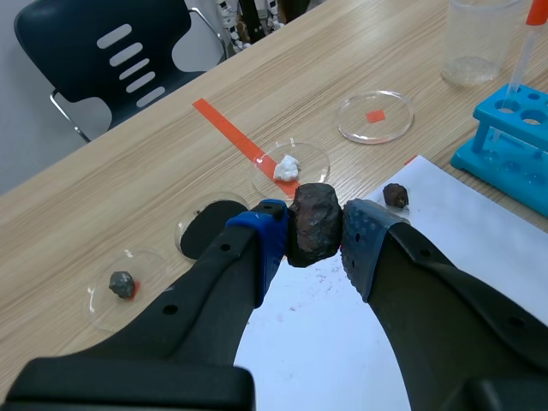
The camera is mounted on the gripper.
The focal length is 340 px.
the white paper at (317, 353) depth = 27 cm
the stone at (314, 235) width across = 2 cm
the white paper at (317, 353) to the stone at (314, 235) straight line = 18 cm
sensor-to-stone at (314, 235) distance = 12 cm
